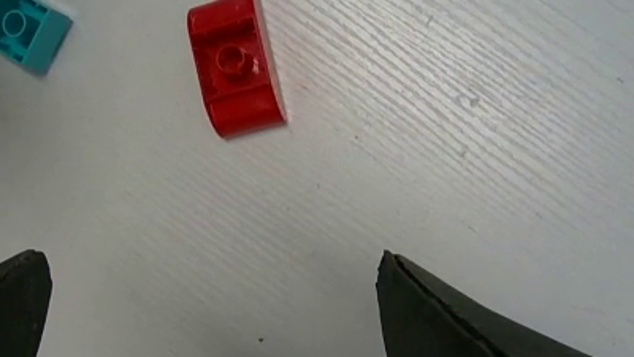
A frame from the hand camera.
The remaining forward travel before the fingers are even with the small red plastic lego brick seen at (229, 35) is 150 millimeters.
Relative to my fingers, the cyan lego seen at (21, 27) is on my left.
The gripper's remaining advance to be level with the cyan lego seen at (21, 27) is 182 millimeters.
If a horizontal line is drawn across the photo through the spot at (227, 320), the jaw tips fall above it.
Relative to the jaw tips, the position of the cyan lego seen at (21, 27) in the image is higher.
